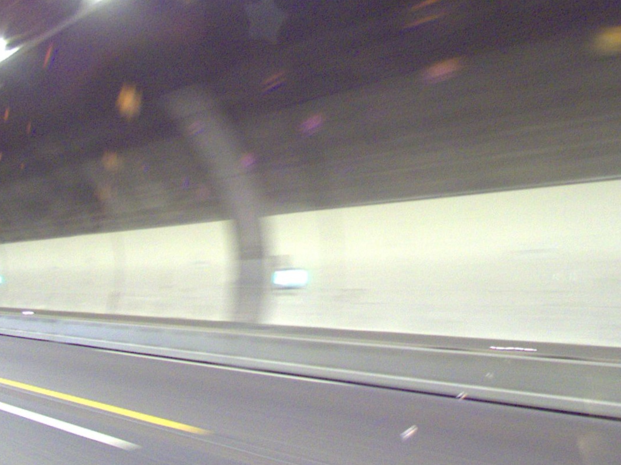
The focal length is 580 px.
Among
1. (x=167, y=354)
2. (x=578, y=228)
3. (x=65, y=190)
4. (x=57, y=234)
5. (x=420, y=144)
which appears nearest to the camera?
(x=167, y=354)

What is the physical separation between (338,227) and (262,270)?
2.95 m

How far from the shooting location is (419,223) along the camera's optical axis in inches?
527

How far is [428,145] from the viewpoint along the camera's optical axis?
12.7 m

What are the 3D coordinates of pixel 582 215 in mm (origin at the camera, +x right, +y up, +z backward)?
(5101, 291, -11295)

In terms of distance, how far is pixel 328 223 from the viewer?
15.0 metres

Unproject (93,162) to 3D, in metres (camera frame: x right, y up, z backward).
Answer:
(-7.30, 2.27, -19.52)

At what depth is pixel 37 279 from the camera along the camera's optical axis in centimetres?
2518

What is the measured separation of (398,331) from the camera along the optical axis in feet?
41.7

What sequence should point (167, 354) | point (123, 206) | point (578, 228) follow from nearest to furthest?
point (167, 354), point (578, 228), point (123, 206)

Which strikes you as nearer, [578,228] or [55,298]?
[578,228]

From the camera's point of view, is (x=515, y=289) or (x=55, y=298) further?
(x=55, y=298)

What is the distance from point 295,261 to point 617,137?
26.6ft

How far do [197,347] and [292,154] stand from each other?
6347 millimetres

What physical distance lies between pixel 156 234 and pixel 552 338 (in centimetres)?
1305

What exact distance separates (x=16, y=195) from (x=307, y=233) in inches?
589

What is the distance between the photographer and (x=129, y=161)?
18.6 metres

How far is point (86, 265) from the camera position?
22633mm

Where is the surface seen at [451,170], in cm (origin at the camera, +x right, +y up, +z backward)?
(297, 125, -1259)

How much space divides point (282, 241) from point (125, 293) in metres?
7.72

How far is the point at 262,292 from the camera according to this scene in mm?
16422

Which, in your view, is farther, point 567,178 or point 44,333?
point 44,333

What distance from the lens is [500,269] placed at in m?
12.2
